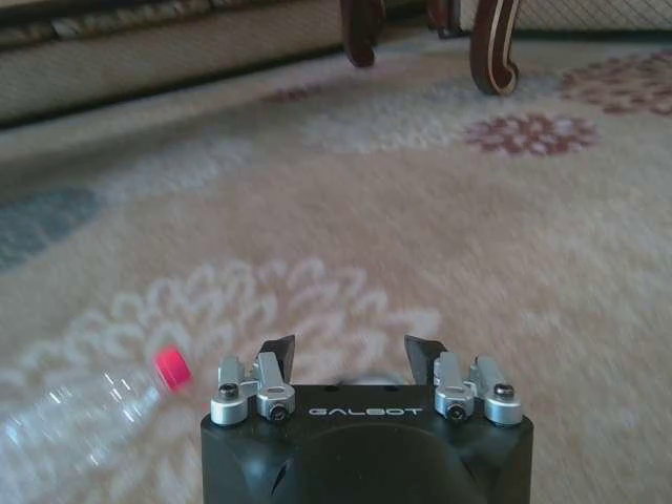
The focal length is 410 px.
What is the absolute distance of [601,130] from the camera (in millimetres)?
644

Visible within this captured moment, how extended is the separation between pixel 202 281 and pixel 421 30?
6.703 ft

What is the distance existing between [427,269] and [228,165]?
50.5 centimetres

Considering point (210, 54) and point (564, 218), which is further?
point (210, 54)

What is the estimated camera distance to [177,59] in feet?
5.279

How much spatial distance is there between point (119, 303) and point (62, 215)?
35.9cm

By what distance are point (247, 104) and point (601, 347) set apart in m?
1.163

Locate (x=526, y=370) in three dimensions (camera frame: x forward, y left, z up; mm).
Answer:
(300, -144, -85)

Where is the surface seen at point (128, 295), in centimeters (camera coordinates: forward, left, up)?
(46.5, 23.2, -4.7)

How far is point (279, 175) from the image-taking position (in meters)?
0.699

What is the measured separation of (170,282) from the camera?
1.550 ft

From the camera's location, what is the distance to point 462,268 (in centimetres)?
41.1

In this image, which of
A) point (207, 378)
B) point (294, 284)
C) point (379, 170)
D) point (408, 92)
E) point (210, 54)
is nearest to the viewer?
point (207, 378)

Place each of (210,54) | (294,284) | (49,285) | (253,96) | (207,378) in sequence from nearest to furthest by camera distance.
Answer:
(207,378), (294,284), (49,285), (253,96), (210,54)

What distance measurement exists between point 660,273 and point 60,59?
6.049ft

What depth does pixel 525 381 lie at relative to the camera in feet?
0.958

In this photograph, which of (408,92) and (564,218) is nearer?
(564,218)

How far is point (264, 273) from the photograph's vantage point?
45.9 cm

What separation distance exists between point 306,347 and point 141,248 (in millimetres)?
324

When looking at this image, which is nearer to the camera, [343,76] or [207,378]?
[207,378]

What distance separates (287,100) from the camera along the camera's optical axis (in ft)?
3.904

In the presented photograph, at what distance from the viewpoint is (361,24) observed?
1337 mm

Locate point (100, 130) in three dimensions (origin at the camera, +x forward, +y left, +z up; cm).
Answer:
(127.2, 72.5, 38.9)
